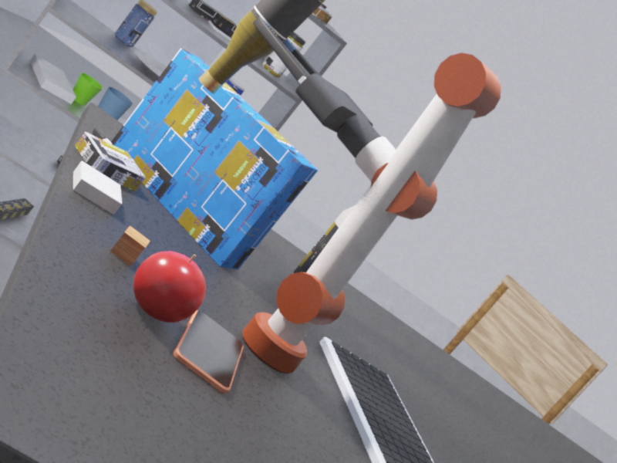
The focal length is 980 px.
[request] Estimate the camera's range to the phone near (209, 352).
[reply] Around 112.0 cm.
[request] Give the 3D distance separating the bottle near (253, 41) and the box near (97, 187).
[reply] Around 28.1 cm.
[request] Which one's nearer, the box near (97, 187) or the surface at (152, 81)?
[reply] The box near (97, 187).
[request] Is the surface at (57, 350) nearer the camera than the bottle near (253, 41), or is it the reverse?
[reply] The surface at (57, 350).
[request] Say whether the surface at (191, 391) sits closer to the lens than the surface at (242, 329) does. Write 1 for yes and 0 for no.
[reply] 1
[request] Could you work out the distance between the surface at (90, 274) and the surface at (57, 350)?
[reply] Around 20.2 cm.
